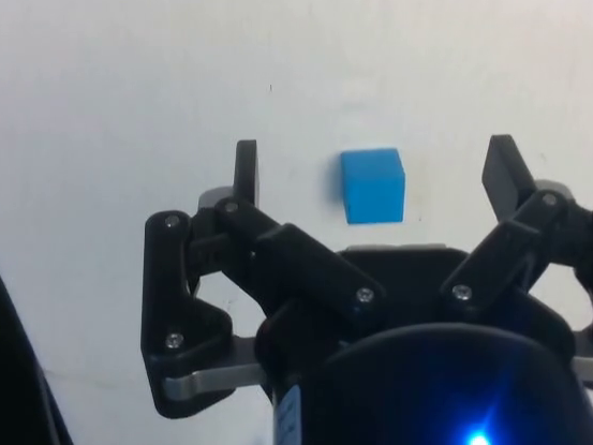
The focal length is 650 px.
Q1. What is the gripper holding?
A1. Nothing; it's open.

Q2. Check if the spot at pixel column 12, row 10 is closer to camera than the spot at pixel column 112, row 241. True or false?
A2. True.

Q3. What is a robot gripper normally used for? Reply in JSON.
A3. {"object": "robot gripper", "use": "grasping and moving objects"}

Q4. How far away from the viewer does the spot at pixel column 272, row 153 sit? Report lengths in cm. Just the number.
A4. 58.9

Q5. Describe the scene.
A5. A black two-fingered gripper is open above a plain white surface. A small blue cube sits on the surface between its fingers. A bright blue light glows on the gripper's body at the bottom of the view.

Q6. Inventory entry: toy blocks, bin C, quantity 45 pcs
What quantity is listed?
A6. The listed quantity is 45 pcs.

